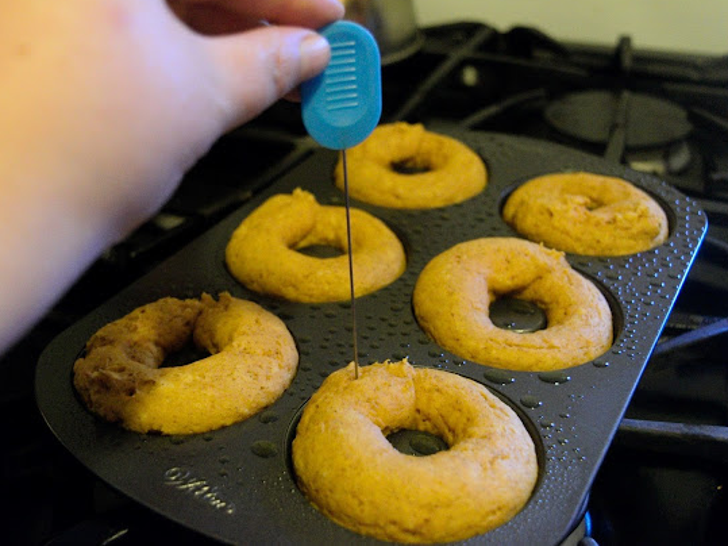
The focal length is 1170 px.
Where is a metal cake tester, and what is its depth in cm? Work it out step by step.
Position in the image: (345, 108)
Edges: (345, 22), (355, 376)
Size in pixels = sqrt((355 - 345)^2 + (376 - 22)^2) = 354 px
Real size ≈ 13.0 cm
Distance = focal length * real size / size in pixels = 1170 * 13.0 / 354 = 43.0 cm
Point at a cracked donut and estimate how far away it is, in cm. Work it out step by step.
Position in the image: (189, 385)
Edges: (73, 380), (295, 350)
Size in pixels = sqrt((295 - 73)^2 + (380 - 350)^2) = 224 px
Real size ≈ 8.9 cm
Distance = focal length * real size / size in pixels = 1170 * 8.9 / 224 = 46.5 cm
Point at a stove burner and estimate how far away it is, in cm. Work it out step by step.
Position in the image: (604, 119)
Edges: (544, 111), (690, 126)
Size in pixels = sqrt((690 - 544)^2 + (126 - 111)^2) = 147 px
Real size ≈ 8.7 cm
Distance = focal length * real size / size in pixels = 1170 * 8.7 / 147 = 69.2 cm
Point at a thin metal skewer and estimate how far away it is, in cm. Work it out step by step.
Position in the image: (351, 270)
Edges: (343, 149), (357, 379)
Size in pixels = sqrt((357 - 343)^2 + (379 - 149)^2) = 230 px
Real size ≈ 9.3 cm
Distance = focal length * real size / size in pixels = 1170 * 9.3 / 230 = 47.3 cm
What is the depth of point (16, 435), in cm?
49.6
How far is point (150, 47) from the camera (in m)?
0.345
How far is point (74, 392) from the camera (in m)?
0.460
